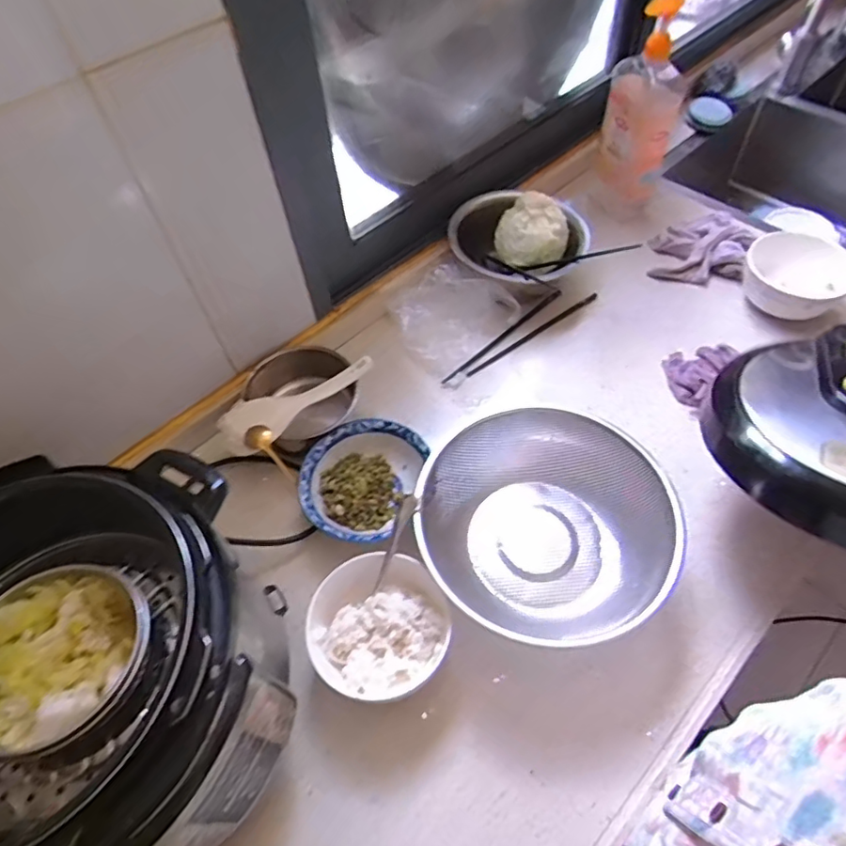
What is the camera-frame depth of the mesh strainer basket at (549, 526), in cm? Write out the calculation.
Edge pixels: (414, 526), (686, 528)
Physical size across the view ≈ 27.8 cm
Size in the image = √((686 − 414)² + (528 − 526)²) = 272 px
Focal length ≈ 560 px
Depth = focal length × physical size ÷ size in the image = 560 × 27.8 ÷ 272 = 57.2 cm
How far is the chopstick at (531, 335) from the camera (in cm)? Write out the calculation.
Edge pixels: (465, 376), (596, 295)
Physical size across the view ≈ 21.4 cm
Size in the image = √((596 − 465)² + (376 − 295)²) = 154 px
Depth = focal length × physical size ÷ size in the image = 560 × 21.4 ÷ 154 = 77.8 cm
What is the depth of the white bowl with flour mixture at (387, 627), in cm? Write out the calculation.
Edge pixels: (377, 552), (377, 703)
Physical size across the view ≈ 14.3 cm
Size in the image = 703 − 552 = 151 px
Depth = focal length × physical size ÷ size in the image = 560 × 14.3 ÷ 151 = 53.0 cm
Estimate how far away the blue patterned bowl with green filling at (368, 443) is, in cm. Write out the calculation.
Edge pixels: (386, 419), (327, 535)
Physical size across the view ≈ 14.6 cm
Size in the image = √((386 − 327)² + (535 − 419)²) = 130 px
Depth = focal length × physical size ÷ size in the image = 560 × 14.6 ÷ 130 = 62.9 cm
